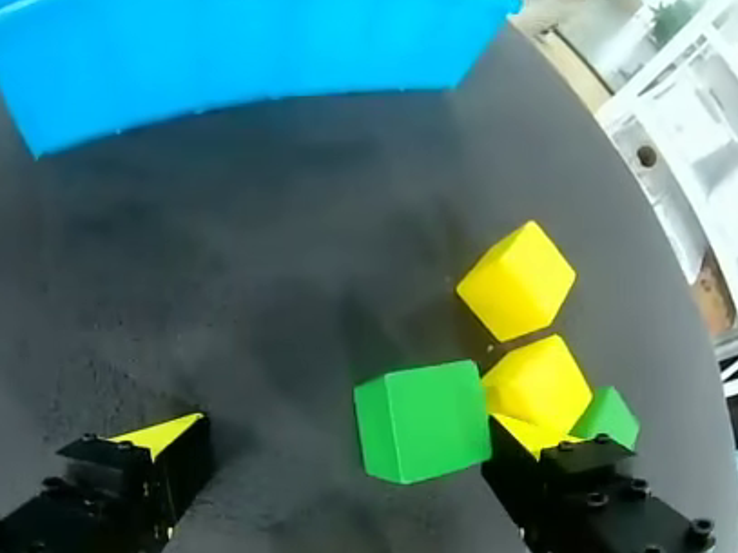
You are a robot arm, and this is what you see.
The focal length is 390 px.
depth of the yellow cube located at <539, 378>
Use inches. Tell me briefly.
About 4.2 inches from the camera.
Find the distance between the green cube located at <421, 425> and the camera. Use inches. Tell me briefly.
I'd say 3.6 inches.
Okay, the point at <434, 325> versus the point at <488, 245>: which one's closer to the camera? Tell me briefly.
The point at <434, 325>.
From the camera, how far is the point at <515, 294> in inches? Tell me briefly.
It's 4.9 inches away.
How far does the point at <546, 323> lie from the point of view of this shot in inches? Tell me briefly.
I'd say 4.8 inches.
Is the point at <312, 113> less than 10 inches out from the lens? Write 1 for yes and 0 for no.
1
Give the depth of the point at <113, 281> relative to the camera. Use inches. Tell me briefly.
About 3.9 inches.
depth of the point at <245, 156>
Use inches. Tell me briefly.
5.2 inches from the camera.
